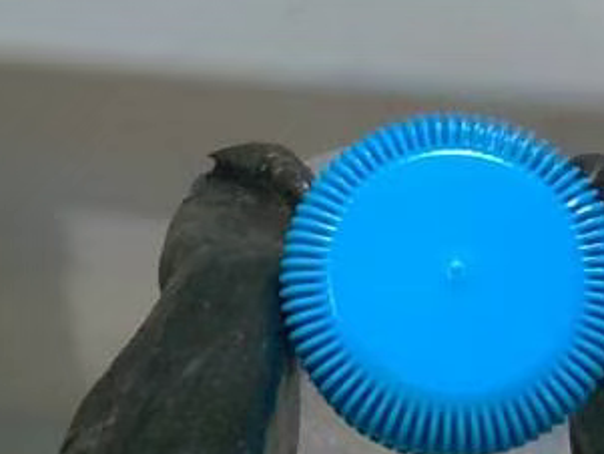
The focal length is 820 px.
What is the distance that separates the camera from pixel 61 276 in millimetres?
370

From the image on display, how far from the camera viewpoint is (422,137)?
76mm

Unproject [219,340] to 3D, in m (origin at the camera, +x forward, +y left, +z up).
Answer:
(0.067, 0.007, -0.009)

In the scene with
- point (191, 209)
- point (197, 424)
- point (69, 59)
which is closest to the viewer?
point (197, 424)

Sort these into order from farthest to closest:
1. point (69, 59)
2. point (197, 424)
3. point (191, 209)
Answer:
point (69, 59), point (191, 209), point (197, 424)

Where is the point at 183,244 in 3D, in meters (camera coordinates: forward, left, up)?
(0.082, 0.012, -0.002)

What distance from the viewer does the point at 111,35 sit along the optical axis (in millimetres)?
194

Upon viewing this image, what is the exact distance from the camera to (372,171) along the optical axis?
0.247ft

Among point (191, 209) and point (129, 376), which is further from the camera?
point (191, 209)

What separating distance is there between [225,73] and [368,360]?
0.448 feet

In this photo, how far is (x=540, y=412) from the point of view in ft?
0.231

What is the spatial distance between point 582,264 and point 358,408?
0.024 metres

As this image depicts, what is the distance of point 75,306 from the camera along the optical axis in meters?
0.385

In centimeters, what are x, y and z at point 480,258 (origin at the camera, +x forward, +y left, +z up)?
(7.3, -1.6, -0.3)

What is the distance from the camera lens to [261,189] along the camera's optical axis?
0.295 feet

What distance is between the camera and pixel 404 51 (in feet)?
0.646

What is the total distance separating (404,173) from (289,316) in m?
0.017

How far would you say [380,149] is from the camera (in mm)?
76

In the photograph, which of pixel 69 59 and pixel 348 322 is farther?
pixel 69 59

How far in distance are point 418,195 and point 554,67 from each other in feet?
0.459

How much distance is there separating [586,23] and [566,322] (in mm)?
164

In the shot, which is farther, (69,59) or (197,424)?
(69,59)

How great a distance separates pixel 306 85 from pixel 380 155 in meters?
0.126
